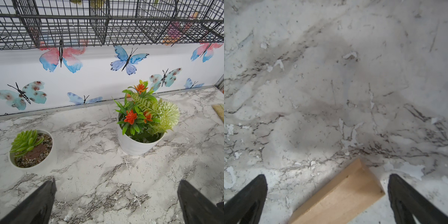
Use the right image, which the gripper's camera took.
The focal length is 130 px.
1. Report the horizontal and vertical correction that brings the gripper in line with the tan bar at <340, 194>. In cm, please.
right 1.2 centimetres, down 1.4 centimetres
2. Camera-to-tan bar at <340, 194> range, in cm?
10.2 centimetres
